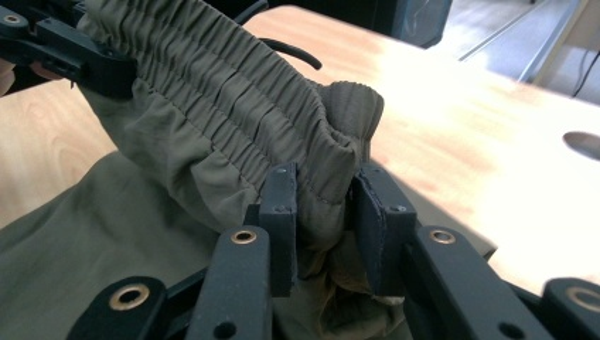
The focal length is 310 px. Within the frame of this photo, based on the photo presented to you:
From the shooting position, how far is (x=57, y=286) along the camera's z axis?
0.214m

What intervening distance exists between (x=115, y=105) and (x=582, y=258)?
0.316 meters

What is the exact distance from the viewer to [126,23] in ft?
0.435

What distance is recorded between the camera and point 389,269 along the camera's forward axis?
0.076 meters

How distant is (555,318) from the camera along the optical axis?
0.055m

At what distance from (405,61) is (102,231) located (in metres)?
0.421

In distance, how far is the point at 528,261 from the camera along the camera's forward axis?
218 mm

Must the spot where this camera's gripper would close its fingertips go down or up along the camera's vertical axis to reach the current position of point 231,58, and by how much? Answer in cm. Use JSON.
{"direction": "up", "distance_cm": 5.6}

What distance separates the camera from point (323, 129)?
0.303 ft

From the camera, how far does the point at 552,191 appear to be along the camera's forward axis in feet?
0.860

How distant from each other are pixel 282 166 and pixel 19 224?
0.905ft

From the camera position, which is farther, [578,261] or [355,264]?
[578,261]

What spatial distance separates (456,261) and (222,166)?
96 millimetres

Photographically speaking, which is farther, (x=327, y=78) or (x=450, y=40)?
(x=450, y=40)

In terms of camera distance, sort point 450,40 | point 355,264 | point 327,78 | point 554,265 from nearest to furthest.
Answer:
point 355,264
point 554,265
point 327,78
point 450,40

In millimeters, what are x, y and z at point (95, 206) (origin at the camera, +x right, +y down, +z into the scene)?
(-175, 30, 262)

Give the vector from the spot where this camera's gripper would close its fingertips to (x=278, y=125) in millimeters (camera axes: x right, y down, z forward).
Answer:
(-17, -25, 2)

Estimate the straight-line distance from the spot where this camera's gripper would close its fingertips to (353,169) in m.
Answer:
0.024

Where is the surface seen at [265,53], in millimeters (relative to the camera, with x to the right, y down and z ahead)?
(-13, -47, 122)

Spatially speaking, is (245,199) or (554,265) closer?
(245,199)

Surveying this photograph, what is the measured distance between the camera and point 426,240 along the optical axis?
6.9 cm

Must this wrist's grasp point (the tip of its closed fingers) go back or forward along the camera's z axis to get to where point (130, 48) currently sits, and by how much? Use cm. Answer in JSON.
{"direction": "forward", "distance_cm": 2.7}

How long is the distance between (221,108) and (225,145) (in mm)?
16

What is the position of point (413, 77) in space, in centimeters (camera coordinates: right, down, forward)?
(15.4, -12.5, 40.9)

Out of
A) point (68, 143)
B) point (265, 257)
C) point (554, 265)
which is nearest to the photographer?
point (265, 257)

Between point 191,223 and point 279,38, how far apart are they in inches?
14.73

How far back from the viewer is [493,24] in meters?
2.202
